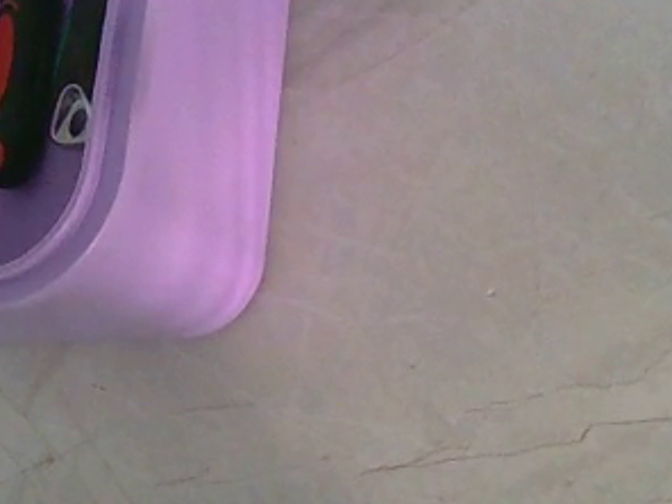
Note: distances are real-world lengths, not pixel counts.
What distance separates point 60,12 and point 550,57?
149mm

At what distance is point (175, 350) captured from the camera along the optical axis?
22.5 cm

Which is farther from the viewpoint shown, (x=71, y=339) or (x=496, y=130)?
(x=71, y=339)

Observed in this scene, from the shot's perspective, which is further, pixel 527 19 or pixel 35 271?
pixel 527 19

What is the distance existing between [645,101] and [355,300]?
0.077 m

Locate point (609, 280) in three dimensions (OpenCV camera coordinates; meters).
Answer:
(0.056, 0.006, 0.186)

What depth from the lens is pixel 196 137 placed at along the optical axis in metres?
0.183

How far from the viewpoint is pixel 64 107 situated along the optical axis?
24.0cm

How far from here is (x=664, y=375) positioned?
0.176 metres

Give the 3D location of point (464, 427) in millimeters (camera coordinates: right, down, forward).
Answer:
(27, 37, 189)

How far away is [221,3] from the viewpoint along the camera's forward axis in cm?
19.6

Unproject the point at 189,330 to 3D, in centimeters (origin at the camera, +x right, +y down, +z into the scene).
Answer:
(-3.5, 1.9, 21.3)

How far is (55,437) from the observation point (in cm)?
23.3

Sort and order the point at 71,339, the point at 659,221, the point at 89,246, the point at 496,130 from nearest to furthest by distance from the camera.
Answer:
the point at 89,246, the point at 659,221, the point at 496,130, the point at 71,339

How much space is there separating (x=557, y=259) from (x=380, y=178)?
0.048m

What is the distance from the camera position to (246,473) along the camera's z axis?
207 millimetres

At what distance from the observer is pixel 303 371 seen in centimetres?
20.9

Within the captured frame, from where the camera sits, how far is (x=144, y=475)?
21.9 centimetres

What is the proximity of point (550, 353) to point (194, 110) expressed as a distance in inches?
3.51

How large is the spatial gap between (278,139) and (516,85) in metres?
0.062

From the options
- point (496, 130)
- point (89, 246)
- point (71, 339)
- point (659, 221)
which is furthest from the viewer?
point (71, 339)

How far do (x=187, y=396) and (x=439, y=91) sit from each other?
9.7 centimetres

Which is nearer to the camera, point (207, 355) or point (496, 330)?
point (496, 330)
